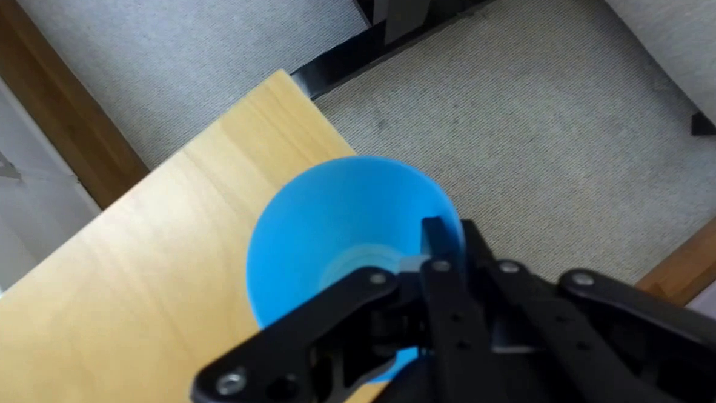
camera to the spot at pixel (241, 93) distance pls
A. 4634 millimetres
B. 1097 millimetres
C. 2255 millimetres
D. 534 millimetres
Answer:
B. 1097 millimetres
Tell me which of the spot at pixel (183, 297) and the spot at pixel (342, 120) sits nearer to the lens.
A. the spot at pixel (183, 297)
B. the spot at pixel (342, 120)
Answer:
A. the spot at pixel (183, 297)
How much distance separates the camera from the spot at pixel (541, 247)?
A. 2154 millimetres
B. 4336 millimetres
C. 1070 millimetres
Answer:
C. 1070 millimetres
